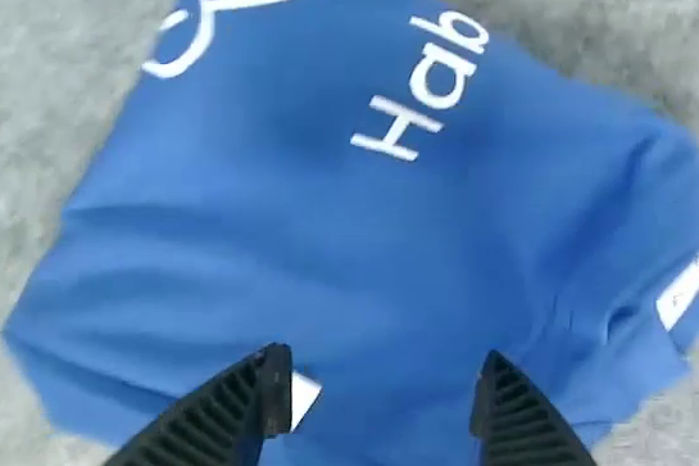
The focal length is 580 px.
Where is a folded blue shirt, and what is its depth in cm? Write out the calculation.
Location: (337, 217)
Edges: (111, 136), (630, 414)
Apparent size = sqrt((630 - 111)^2 + (414 - 136)^2) = 589 px
Real size ≈ 17.3 cm
Depth = focal length * real size / apparent size = 580 * 17.3 / 589 = 17.0 cm
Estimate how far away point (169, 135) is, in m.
0.168
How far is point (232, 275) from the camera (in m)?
0.172
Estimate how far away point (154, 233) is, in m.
0.172
